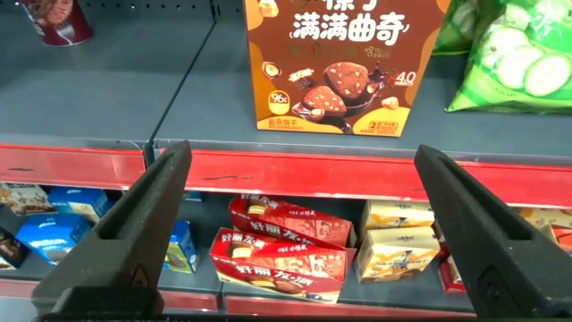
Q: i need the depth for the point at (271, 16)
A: 8.3 inches
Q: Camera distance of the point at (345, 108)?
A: 10.6 inches
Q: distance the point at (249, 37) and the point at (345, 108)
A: 4.2 inches
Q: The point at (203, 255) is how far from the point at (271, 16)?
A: 22.9 inches
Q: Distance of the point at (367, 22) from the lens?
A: 8.3 inches
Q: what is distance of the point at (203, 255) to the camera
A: 26.1 inches
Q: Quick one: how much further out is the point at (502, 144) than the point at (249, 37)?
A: 2.3 inches
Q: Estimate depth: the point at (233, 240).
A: 22.0 inches
